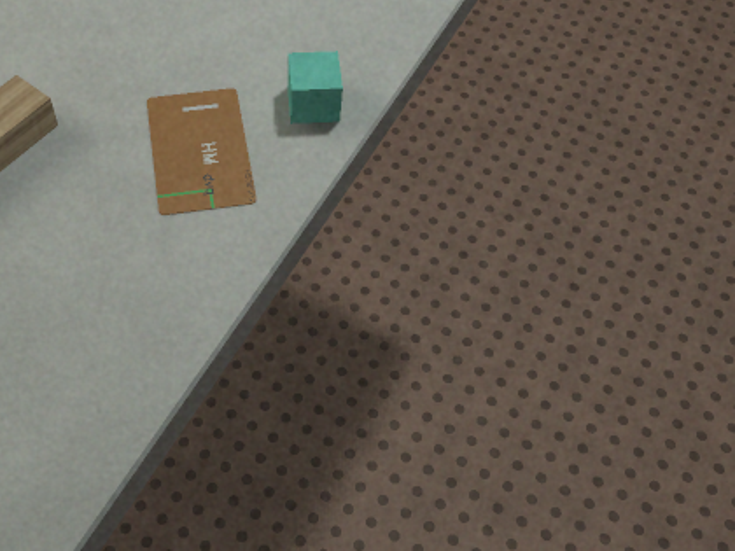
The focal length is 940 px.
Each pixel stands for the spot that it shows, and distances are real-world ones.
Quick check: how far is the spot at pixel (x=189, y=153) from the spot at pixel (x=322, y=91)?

8.3 centimetres

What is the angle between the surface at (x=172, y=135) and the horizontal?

0 degrees

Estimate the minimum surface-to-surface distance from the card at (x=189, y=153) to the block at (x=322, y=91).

2.8 centimetres

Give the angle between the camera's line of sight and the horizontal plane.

59 degrees

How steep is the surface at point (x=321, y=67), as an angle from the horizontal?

0 degrees

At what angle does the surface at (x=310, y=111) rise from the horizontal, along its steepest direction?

90 degrees

